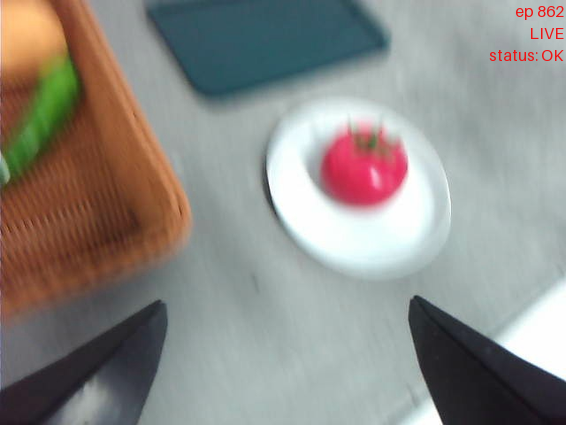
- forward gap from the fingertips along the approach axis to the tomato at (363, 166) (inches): 9.5
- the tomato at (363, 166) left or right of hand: right
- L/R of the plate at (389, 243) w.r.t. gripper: right
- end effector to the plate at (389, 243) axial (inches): 9.6
